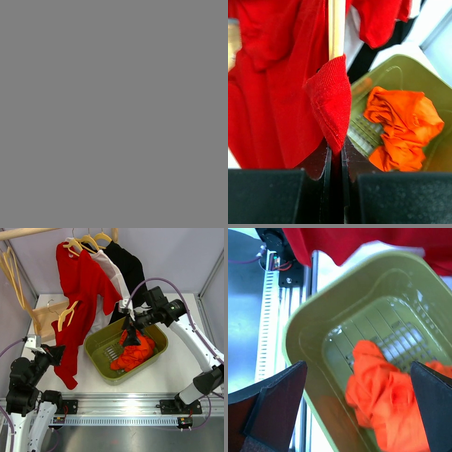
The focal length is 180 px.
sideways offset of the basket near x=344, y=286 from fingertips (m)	left 0.025
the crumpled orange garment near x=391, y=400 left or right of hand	right
